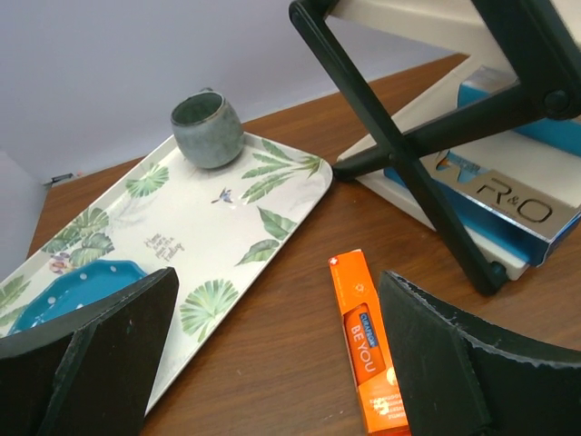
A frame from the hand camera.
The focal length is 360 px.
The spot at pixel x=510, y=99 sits 8.2 in from the camera.
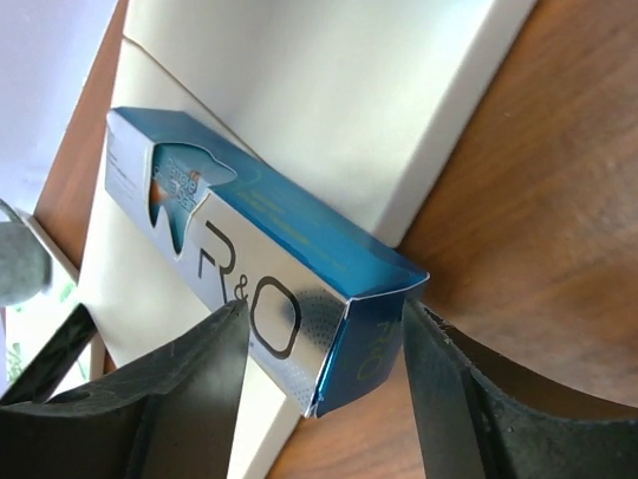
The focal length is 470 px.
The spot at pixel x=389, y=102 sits 6.6 in from the camera.
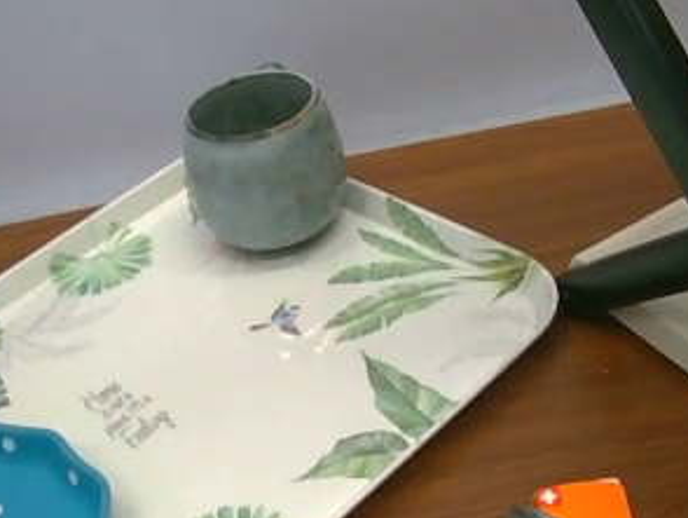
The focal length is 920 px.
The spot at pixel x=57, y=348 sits 21.1 in from the camera.
